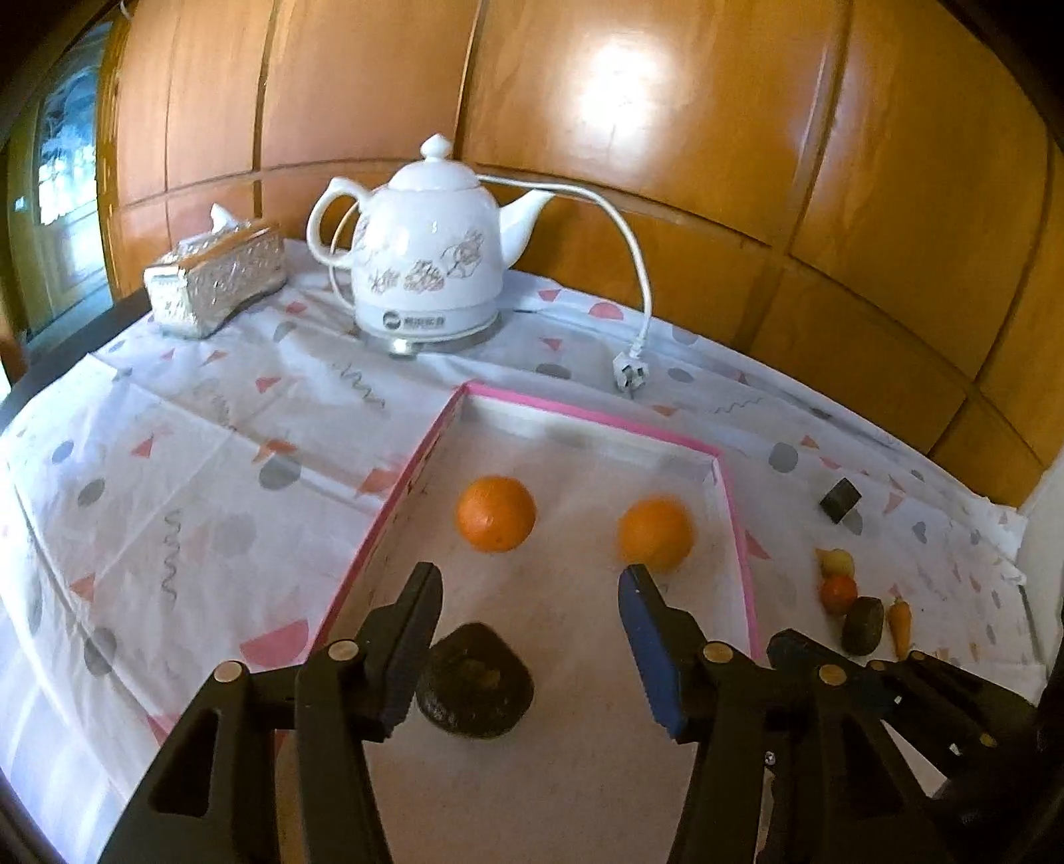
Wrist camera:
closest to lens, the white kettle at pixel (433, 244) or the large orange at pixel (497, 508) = The large orange
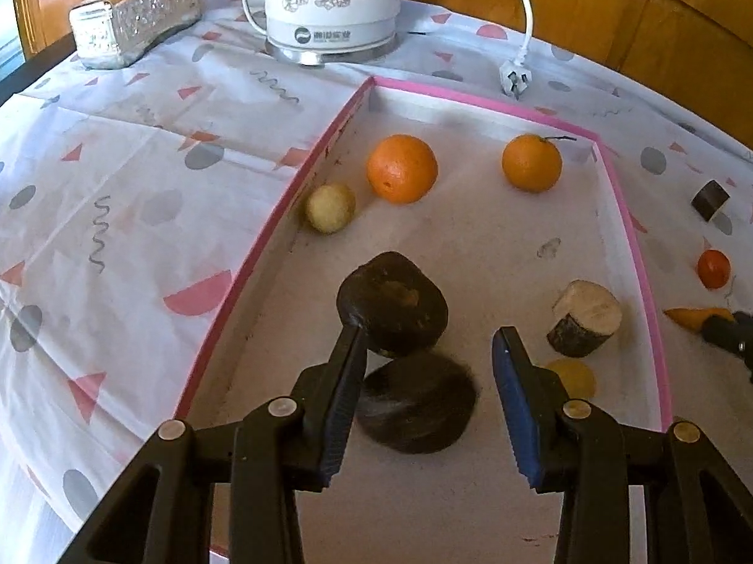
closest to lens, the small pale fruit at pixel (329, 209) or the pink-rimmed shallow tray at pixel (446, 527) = The pink-rimmed shallow tray
